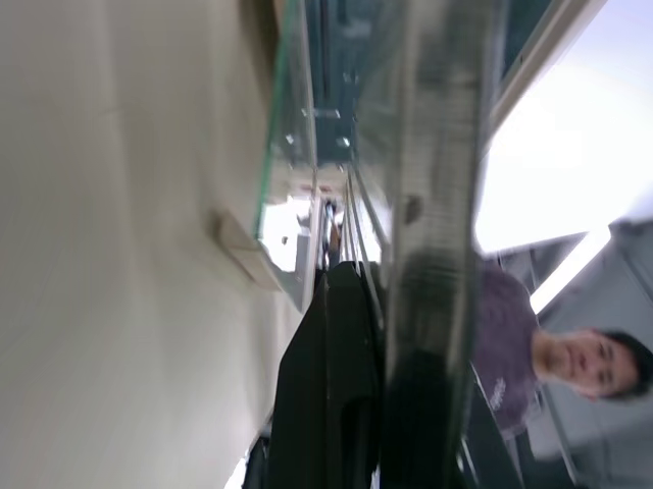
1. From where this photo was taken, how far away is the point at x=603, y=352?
About 36.6 in
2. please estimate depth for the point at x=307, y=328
About 2.7 in
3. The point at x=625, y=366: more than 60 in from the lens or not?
No
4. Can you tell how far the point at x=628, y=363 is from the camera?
About 35.9 in
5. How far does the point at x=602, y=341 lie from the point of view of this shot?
About 37.0 in
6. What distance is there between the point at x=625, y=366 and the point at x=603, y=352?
About 2.0 in
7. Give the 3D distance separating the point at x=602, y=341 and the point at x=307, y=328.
About 43.8 in
